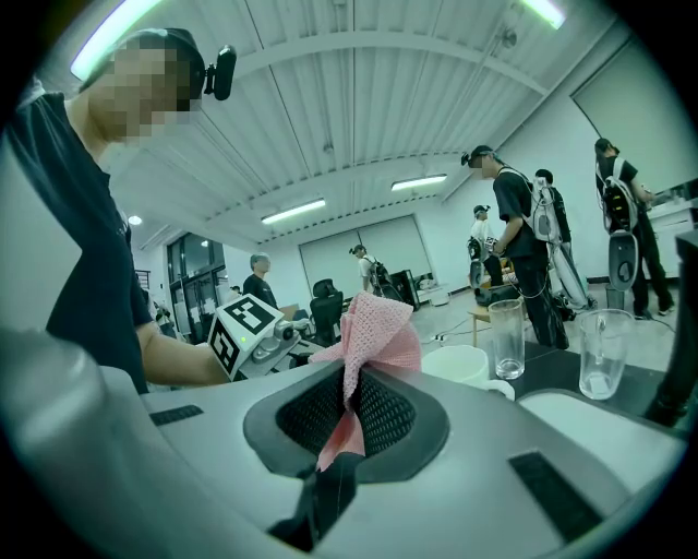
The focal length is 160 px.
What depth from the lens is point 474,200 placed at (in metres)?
3.215

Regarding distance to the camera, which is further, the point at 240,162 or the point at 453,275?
the point at 453,275

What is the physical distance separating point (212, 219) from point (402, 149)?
11.778 ft

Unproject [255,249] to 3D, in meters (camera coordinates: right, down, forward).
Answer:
(-2.678, -0.754, 4.263)

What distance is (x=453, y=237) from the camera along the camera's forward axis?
13.792ft

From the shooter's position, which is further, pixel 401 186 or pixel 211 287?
pixel 211 287

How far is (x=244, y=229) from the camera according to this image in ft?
10.873

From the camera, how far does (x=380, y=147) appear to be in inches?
83.75

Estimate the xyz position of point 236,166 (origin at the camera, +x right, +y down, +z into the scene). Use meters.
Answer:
(-1.498, -1.439, 1.664)

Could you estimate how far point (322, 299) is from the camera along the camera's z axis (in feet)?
6.146

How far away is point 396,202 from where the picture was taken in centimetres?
425.5

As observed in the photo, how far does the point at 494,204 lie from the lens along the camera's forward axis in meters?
2.725

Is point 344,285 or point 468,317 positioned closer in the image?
point 468,317

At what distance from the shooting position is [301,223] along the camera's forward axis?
397.9 cm

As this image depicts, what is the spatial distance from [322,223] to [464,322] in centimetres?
394.2

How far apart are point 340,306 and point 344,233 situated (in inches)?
112.58

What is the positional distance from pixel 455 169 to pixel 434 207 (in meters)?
1.361

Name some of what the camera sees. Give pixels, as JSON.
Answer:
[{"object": "cloth", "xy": [377, 328]}]
